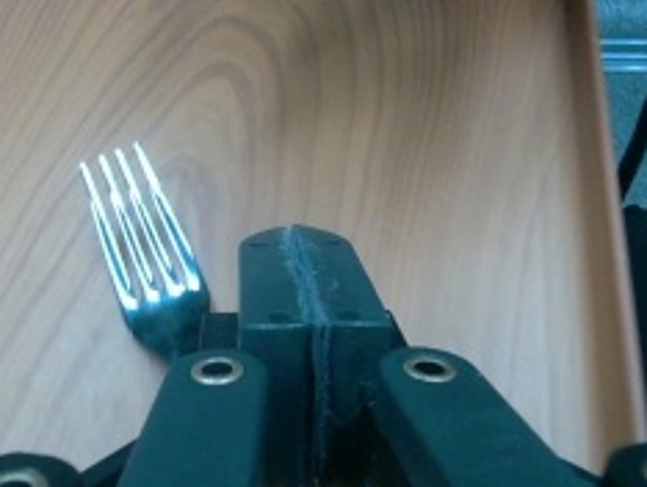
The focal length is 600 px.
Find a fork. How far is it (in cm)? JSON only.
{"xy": [161, 289], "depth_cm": 15.9}
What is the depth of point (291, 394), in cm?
8.7
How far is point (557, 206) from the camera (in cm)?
16.7
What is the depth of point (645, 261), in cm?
25.9
